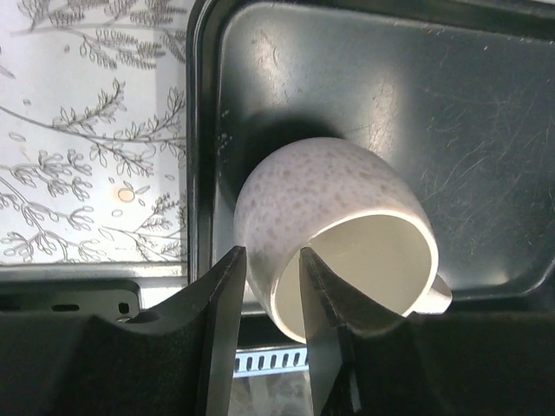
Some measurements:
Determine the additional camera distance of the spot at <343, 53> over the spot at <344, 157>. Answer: 2.6 cm
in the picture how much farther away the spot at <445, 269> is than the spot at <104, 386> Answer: 24.8 cm
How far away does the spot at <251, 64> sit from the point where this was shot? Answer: 17.4 cm
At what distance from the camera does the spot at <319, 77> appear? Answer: 18.4 cm
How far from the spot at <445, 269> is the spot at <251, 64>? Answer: 22.9 cm
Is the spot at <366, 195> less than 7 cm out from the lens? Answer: no
